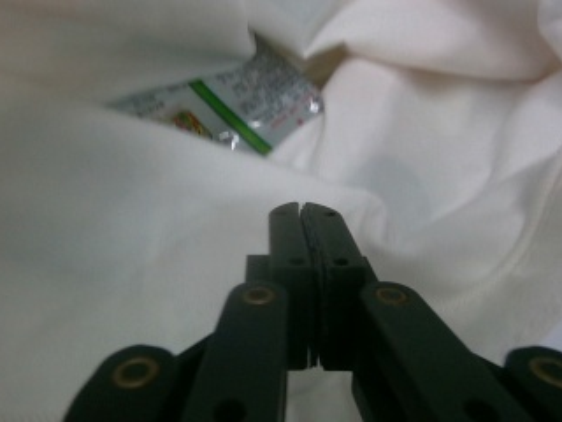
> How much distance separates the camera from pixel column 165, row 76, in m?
~0.167 metres
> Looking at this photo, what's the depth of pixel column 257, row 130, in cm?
~17.1 centimetres
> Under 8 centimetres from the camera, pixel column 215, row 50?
No
